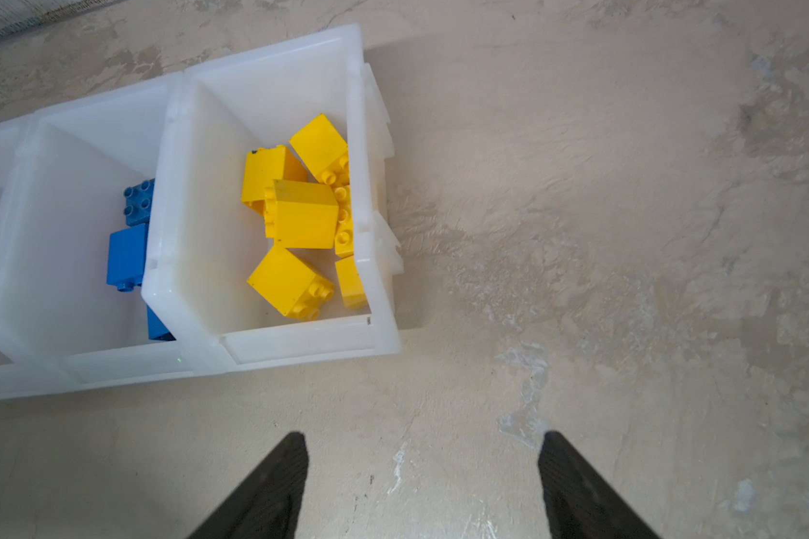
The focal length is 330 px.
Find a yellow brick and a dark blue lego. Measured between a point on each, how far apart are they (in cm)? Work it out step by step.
Yellow brick: at (301, 208), depth ≈ 20.9 cm
Dark blue lego: at (128, 241), depth ≈ 24.3 cm
Offset in the image plane ≈ 14.4 cm
Depth offset = 24.3 − 20.9 = 3.4 cm
Distance = √(offset in the image plane² + depth offset²) = √(14.4² + 3.4²) = 14.8 cm
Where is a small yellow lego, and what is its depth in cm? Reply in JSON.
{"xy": [295, 289], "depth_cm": 20.9}
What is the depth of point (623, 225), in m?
0.216
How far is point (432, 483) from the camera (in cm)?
19.9
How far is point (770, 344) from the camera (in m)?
0.185
